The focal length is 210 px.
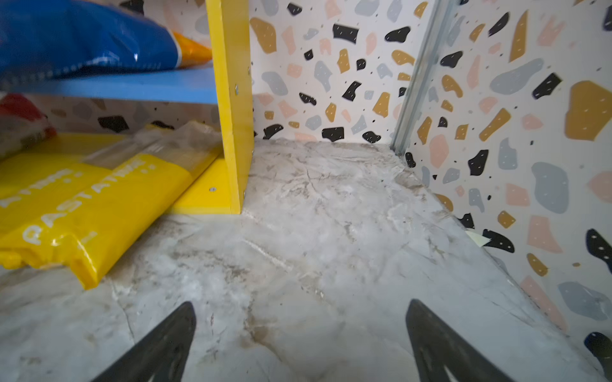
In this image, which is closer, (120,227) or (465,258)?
(120,227)

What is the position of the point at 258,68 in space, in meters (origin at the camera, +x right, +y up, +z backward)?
(-0.087, 0.235, -0.445)

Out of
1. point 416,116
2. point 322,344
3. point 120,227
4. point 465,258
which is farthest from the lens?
point 416,116

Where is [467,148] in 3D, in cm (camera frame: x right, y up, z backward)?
(28.9, 6.6, -37.1)

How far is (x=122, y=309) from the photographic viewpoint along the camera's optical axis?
0.181 m

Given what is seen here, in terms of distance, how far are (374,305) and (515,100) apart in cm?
33.7

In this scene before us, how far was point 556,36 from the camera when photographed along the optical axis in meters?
0.262

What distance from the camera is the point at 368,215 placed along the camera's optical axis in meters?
0.302

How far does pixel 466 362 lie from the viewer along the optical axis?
62mm

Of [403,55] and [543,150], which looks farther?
[403,55]

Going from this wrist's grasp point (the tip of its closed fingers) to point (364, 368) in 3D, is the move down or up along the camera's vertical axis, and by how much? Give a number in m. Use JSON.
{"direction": "down", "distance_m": 0.077}

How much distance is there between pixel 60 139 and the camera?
36.8 centimetres

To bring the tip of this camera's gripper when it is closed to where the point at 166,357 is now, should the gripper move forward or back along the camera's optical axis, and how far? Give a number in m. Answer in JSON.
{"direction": "back", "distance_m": 0.020}

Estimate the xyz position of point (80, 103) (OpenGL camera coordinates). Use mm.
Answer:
(-463, 169, -451)

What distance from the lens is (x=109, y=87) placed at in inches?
7.53

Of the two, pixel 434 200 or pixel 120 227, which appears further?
pixel 434 200

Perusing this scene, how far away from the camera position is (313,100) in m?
0.488

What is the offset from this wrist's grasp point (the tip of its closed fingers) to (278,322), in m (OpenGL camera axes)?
(-0.018, -0.056, -0.089)

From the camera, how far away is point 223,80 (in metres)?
0.195

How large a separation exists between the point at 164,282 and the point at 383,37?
530 mm

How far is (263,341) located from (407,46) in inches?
21.34

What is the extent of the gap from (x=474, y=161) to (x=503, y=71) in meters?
0.128

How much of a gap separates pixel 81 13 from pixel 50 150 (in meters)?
0.278

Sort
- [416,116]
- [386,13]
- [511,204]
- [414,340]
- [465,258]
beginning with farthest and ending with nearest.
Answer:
1. [416,116]
2. [386,13]
3. [511,204]
4. [465,258]
5. [414,340]

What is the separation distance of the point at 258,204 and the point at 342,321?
17.4 cm

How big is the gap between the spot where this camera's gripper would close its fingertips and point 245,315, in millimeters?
114

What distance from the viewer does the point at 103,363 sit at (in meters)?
0.152
